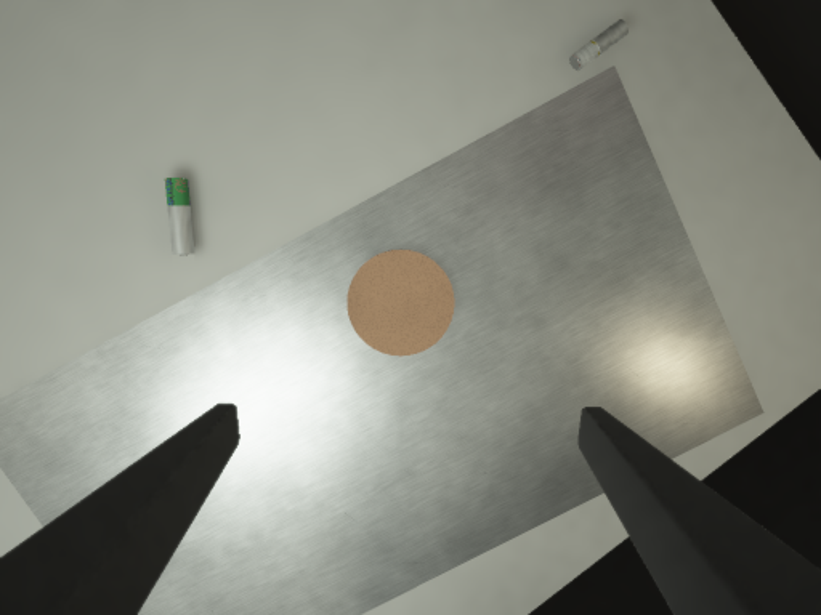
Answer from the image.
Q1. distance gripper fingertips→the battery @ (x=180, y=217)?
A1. 34.7 centimetres

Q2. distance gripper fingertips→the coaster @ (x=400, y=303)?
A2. 29.4 centimetres

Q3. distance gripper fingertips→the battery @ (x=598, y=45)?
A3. 39.5 centimetres

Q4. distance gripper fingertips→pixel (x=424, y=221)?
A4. 30.7 centimetres

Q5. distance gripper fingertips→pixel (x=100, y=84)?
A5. 43.6 centimetres

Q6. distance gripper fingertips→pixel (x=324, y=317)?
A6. 30.7 centimetres

